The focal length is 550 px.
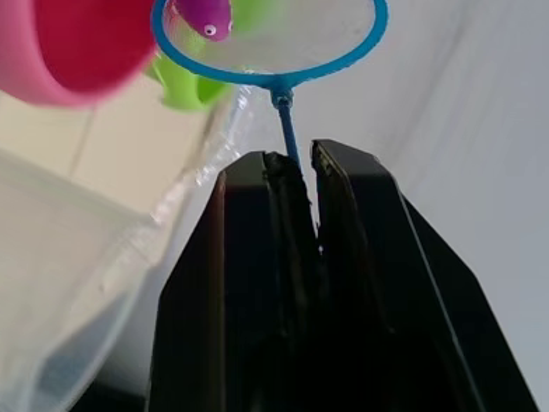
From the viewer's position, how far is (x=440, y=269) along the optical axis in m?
0.066

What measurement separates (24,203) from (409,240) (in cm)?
21.6

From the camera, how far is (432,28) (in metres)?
0.718

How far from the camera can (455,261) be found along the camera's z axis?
0.067 metres

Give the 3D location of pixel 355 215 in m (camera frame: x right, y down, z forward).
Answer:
(0.010, 0.001, 0.069)

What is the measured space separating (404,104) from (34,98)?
645mm

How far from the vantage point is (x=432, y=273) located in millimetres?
65

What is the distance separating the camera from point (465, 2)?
702 millimetres

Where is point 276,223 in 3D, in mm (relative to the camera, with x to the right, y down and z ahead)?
(0, 2, 71)

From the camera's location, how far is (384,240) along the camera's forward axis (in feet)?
0.218

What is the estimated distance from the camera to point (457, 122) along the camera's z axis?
2.341ft

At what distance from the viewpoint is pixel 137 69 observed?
194 millimetres

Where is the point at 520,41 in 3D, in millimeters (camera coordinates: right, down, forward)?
(301, -202, 667)

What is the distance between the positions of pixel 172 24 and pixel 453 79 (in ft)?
2.033

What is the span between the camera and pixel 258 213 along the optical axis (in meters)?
0.071

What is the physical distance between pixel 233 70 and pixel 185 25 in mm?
23
